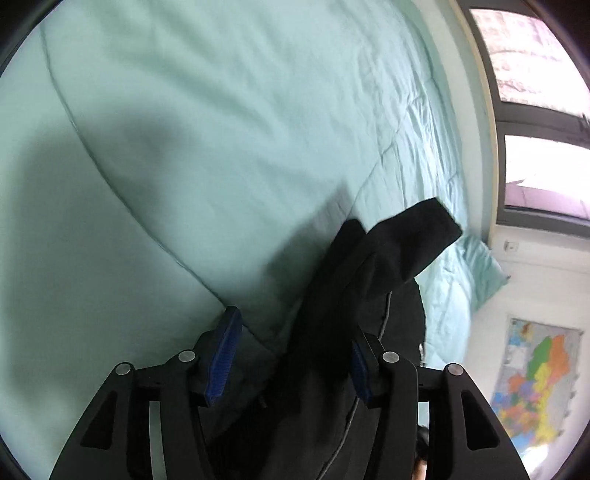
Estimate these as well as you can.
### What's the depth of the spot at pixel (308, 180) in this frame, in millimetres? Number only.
150

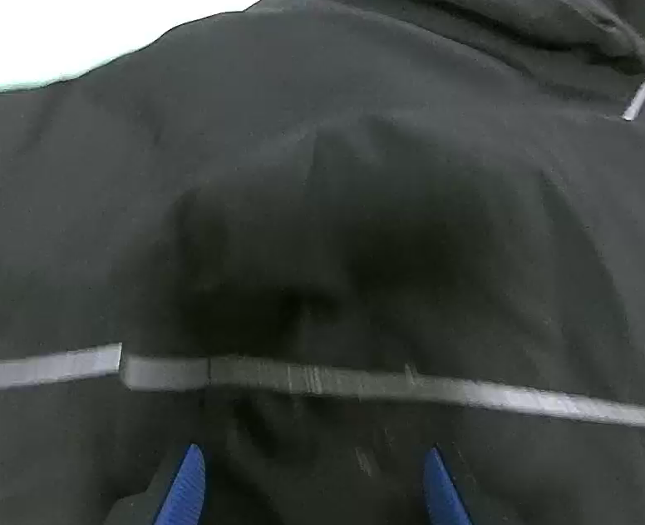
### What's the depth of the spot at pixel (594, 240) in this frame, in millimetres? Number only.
143

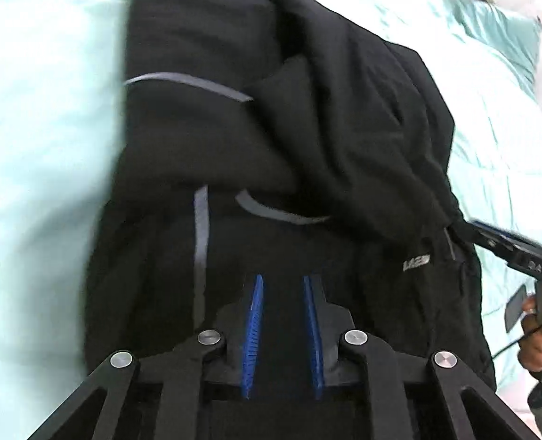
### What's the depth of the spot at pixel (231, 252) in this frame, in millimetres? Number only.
219

